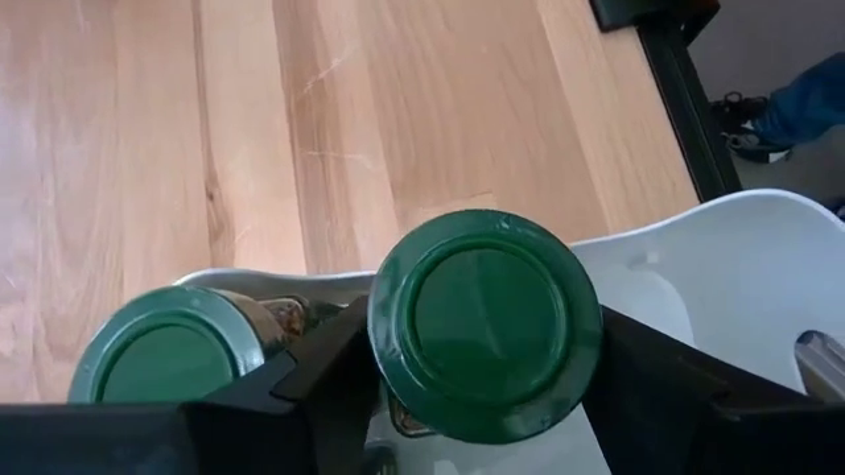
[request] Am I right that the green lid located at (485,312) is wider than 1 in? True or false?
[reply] True.
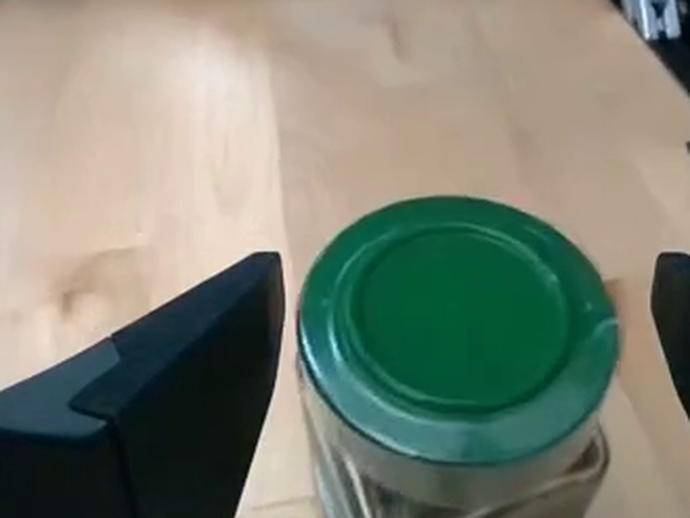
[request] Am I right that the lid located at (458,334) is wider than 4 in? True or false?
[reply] False.
